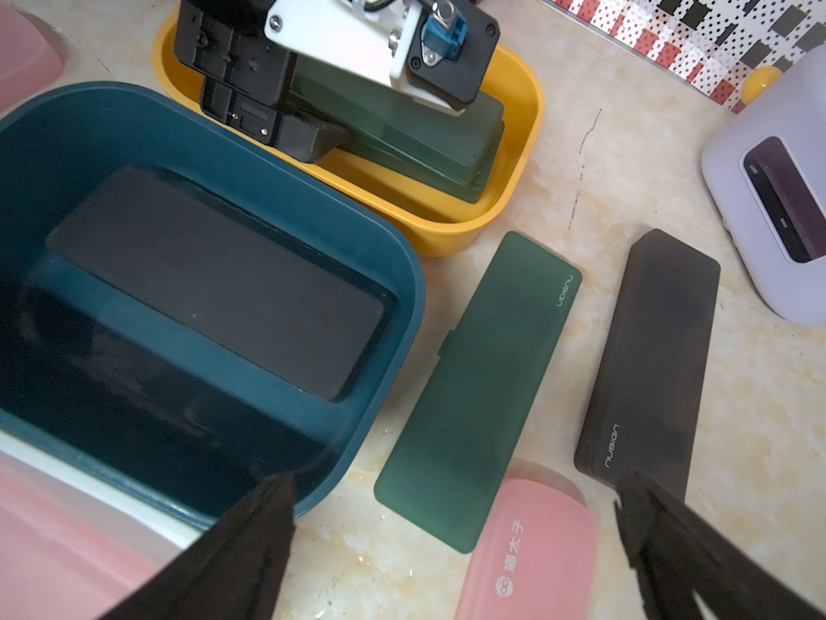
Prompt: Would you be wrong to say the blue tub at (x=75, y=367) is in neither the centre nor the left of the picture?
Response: Yes.

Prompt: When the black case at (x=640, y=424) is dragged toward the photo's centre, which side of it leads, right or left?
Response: Left.

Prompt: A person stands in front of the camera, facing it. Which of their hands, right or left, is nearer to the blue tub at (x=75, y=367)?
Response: Right.

